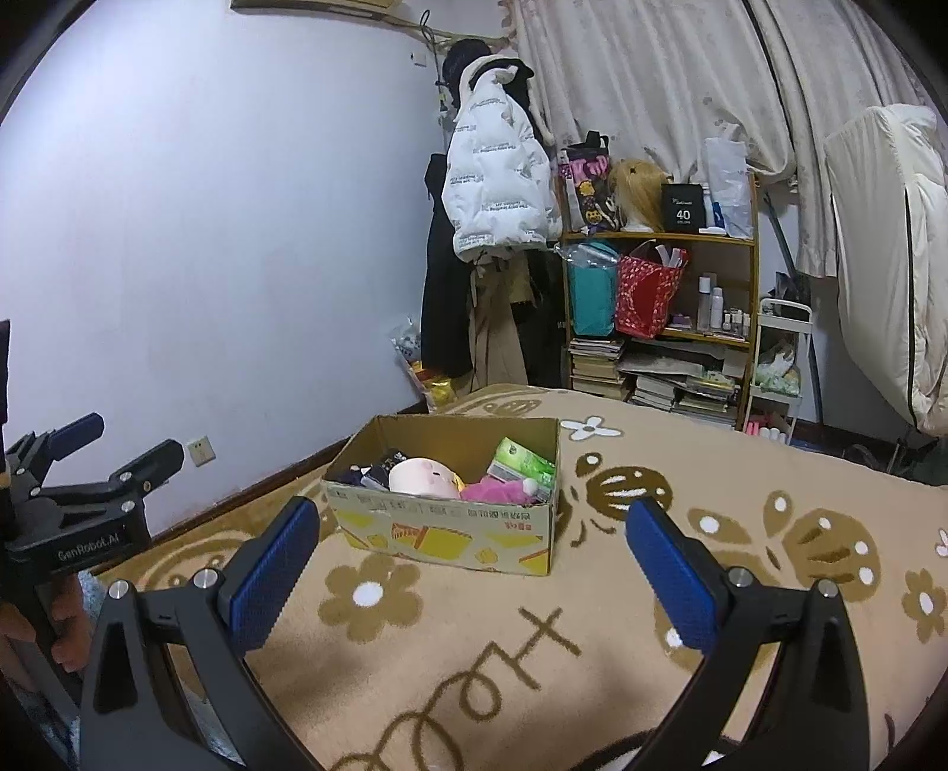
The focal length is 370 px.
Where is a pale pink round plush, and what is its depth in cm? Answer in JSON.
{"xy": [426, 477], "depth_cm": 35.8}
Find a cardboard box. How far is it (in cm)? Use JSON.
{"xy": [479, 537], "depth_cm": 33.9}
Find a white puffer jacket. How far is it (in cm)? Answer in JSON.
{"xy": [498, 196], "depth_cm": 97.7}
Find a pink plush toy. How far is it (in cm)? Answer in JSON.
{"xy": [489, 491], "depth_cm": 37.8}
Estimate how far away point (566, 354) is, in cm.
138.1
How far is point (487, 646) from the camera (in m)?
0.279
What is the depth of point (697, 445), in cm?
51.0
